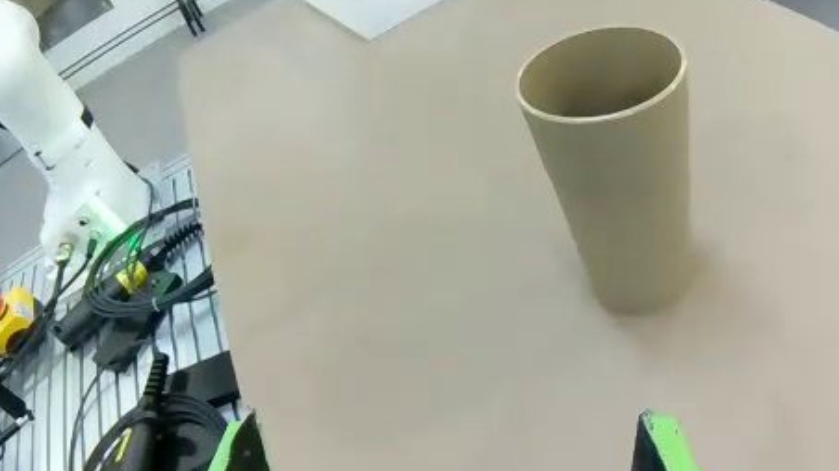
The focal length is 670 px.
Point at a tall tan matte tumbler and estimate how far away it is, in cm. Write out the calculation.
Position in the image: (626, 180)
Edge pixels: (548, 172), (687, 169)
Size in pixels = √((687 - 548)² + (172 - 169)²) = 139 px
Actual size ≈ 7.3 cm
Depth = focal length · actual size / size in pixels = 670 · 7.3 / 139 = 35.2 cm
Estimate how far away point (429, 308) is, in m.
0.458
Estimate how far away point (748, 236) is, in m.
0.415
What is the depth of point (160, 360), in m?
0.652
